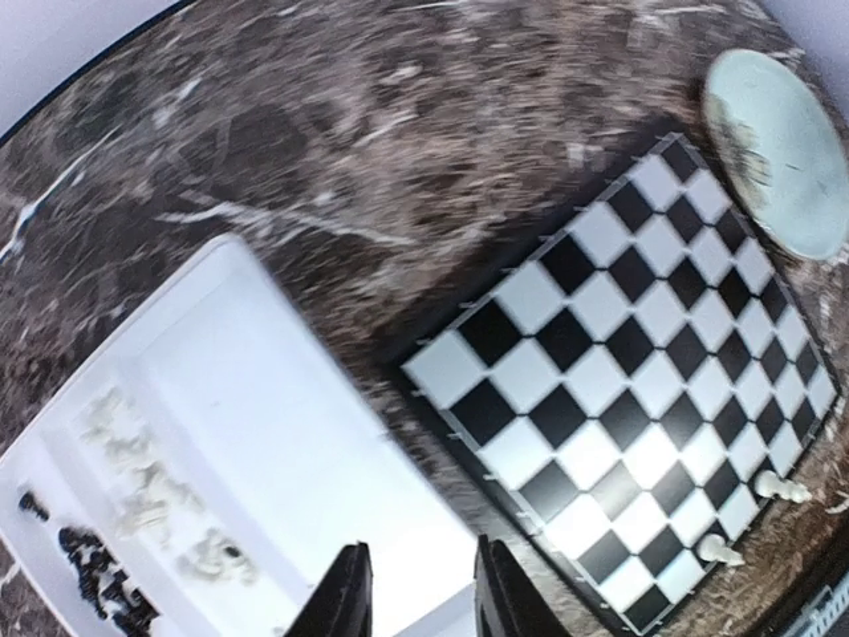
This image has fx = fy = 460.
Q1. To point the jaws dead-on at the plate at column 771, row 129, how much should they move horizontally and vertically in the tool frame?
A1. 31.3 centimeters to the right / 12.3 centimeters up.

Q2. Estimate depth: the plate at column 771, row 129.
A2. 29.1 centimeters.

